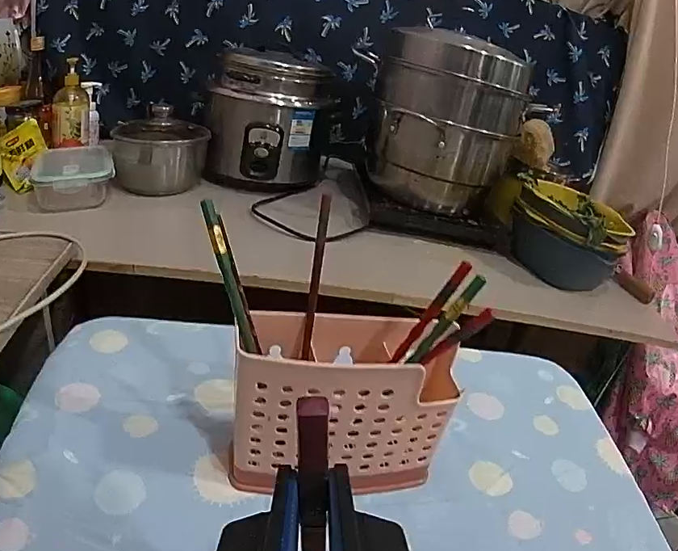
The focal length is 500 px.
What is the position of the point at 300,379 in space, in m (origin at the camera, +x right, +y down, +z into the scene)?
(-0.027, 0.073, 0.343)

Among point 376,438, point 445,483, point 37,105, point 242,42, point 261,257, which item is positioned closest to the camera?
point 376,438

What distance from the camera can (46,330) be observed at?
0.640 meters

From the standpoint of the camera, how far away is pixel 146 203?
81.4 centimetres

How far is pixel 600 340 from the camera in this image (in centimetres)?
93.1

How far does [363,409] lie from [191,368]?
23.9 centimetres

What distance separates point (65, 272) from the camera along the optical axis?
2.050 ft

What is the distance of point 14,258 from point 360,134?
863mm

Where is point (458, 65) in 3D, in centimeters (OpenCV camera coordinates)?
(19.7, -34.9, 75.2)

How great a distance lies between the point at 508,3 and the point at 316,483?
4.042 ft

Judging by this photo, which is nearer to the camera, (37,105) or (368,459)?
(368,459)

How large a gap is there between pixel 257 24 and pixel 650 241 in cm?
96.7

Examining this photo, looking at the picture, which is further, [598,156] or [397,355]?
[598,156]

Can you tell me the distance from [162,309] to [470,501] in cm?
49.9

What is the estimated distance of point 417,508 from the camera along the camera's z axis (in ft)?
1.325

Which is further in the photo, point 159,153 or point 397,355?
point 159,153

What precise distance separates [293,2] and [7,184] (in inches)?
28.20

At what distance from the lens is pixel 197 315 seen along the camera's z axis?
705 millimetres

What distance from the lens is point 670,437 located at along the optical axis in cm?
87.5

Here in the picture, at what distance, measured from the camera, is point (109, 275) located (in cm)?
66.0

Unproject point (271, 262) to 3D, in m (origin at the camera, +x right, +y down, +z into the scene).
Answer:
(-0.094, -0.018, 0.694)

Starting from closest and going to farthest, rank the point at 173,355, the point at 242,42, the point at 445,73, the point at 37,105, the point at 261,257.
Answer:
the point at 173,355 < the point at 261,257 < the point at 445,73 < the point at 37,105 < the point at 242,42

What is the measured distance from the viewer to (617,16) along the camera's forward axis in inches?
40.60
